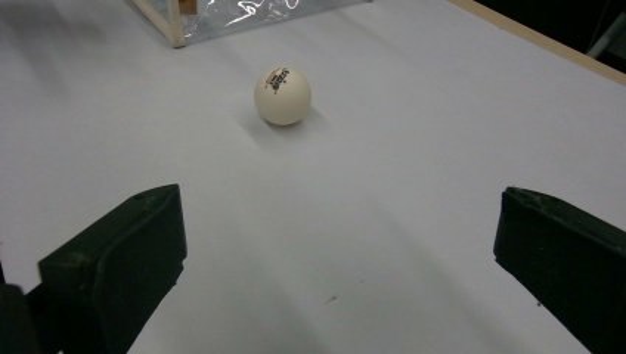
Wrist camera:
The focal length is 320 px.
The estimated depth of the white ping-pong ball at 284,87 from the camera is 206 mm.
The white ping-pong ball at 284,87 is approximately 37 mm in width.
